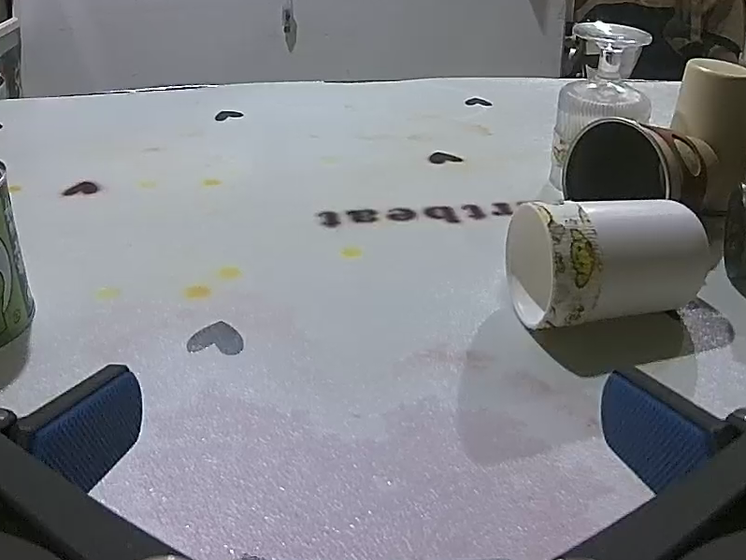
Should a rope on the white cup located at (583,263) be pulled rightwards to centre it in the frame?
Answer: no
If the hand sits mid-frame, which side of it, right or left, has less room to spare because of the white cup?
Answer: right
